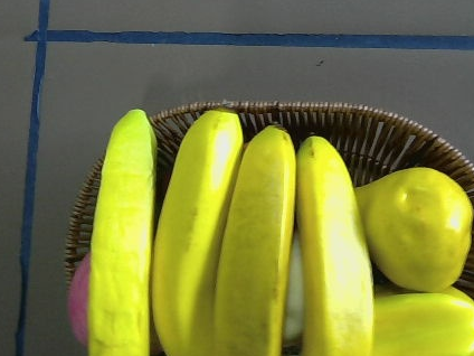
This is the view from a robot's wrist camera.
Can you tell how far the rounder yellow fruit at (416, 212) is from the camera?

~30.0 centimeters.

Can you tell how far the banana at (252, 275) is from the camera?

~29.2 centimeters.

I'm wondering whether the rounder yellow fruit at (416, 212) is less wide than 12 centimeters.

Yes.

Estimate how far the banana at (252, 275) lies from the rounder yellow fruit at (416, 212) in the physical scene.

~10.2 centimeters.

